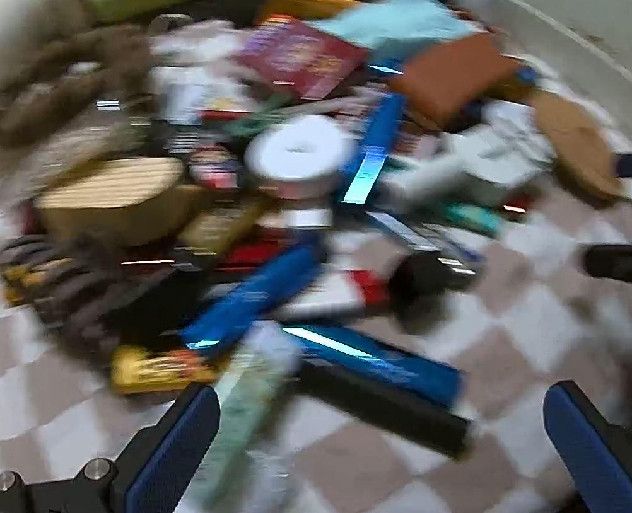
> How far back from the lens is pixel x=417, y=507?
Pixel x=417, y=507 appears at a camera distance of 13.7 centimetres.
> How far back from the lens is pixel x=571, y=494?
Pixel x=571, y=494 appears at a camera distance of 13.4 centimetres.
> How far back from the lens is pixel x=74, y=225?
Pixel x=74, y=225 appears at a camera distance of 16.9 centimetres.
> How far back from the lens is pixel x=509, y=364?
Pixel x=509, y=364 appears at a camera distance of 16.4 centimetres.
> How far back from the lens is pixel x=262, y=350?
Pixel x=262, y=350 appears at a camera distance of 15.3 centimetres.
> How far back from the lens is pixel x=51, y=312?
Pixel x=51, y=312 appears at a camera distance of 13.5 centimetres.
> Please report the distance between the lens and pixel x=551, y=353.
The camera sees pixel x=551, y=353 at a depth of 16.5 centimetres.
> What's the 3D distance pixel x=51, y=312 to pixel x=571, y=494?
As the crow flies, pixel x=51, y=312 to pixel x=571, y=494 is 25.5 centimetres.
